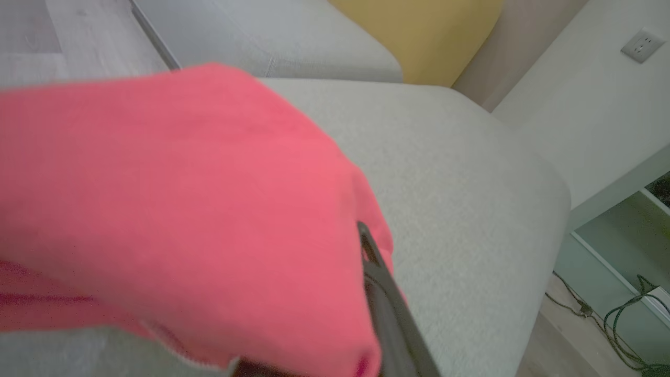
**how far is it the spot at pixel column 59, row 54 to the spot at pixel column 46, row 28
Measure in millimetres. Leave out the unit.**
231

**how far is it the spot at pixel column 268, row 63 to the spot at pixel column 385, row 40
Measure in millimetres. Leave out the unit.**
577

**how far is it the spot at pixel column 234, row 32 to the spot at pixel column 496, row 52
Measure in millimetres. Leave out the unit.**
855

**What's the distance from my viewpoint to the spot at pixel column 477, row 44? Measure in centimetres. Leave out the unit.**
86.2

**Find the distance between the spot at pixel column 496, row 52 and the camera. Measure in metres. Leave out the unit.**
0.893

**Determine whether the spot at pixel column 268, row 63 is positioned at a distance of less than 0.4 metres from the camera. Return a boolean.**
False

